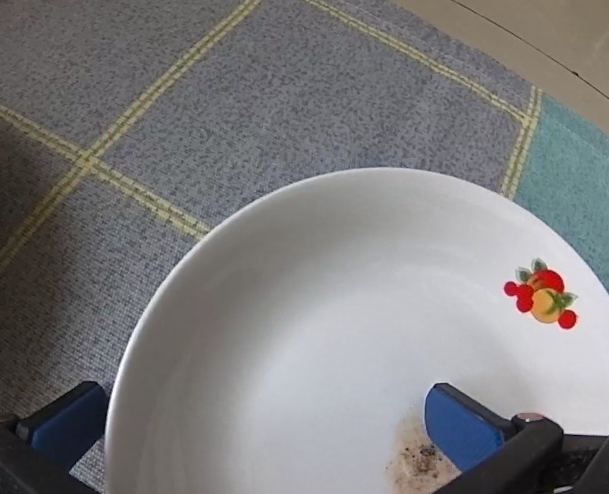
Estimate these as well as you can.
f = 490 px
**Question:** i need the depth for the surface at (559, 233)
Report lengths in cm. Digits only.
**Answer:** 20.3

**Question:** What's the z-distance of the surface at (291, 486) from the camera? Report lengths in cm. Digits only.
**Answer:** 13.9

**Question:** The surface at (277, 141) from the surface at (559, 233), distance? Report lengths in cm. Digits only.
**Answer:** 13.4

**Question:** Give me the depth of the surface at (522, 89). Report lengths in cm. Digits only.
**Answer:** 23.9

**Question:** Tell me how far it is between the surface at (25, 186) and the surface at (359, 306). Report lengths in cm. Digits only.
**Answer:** 13.6

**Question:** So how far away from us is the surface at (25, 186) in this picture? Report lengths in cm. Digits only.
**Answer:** 16.9

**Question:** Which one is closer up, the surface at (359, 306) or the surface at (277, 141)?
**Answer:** surface at (359, 306)

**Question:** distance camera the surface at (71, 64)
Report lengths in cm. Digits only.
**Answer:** 19.9

